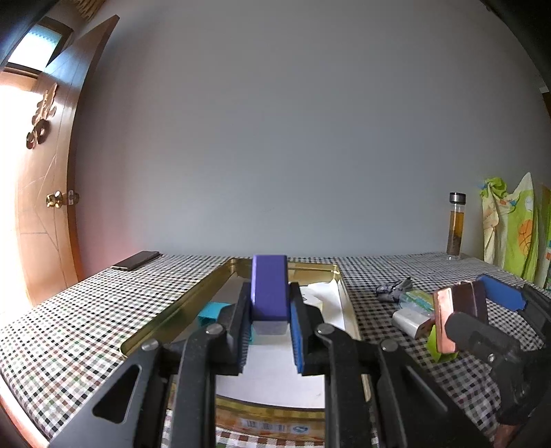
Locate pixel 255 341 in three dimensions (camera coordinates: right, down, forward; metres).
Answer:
(-0.016, 0.120, 0.217)

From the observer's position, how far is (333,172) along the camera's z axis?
1.816 feet

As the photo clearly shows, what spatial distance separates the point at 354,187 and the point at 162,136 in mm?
617

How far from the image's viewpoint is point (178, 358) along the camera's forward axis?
0.07 m

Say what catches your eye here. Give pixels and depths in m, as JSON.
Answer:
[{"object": "teal brick", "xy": [210, 311], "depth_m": 0.224}]

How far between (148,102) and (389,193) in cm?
85.3

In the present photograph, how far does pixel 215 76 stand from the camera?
51.7 centimetres

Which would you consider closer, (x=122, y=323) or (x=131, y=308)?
(x=122, y=323)

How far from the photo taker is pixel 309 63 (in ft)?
1.62

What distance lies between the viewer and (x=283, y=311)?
0.10 metres

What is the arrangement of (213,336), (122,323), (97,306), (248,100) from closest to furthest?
(213,336) < (122,323) < (97,306) < (248,100)

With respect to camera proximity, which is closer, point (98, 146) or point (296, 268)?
point (296, 268)

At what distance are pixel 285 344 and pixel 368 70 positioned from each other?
78.6 centimetres

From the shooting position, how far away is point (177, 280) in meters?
0.40

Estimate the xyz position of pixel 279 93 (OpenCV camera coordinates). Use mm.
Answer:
(28, -418, 521)

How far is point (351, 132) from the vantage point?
1.736ft

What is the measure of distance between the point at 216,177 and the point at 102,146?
0.53 m

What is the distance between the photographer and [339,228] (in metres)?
0.58
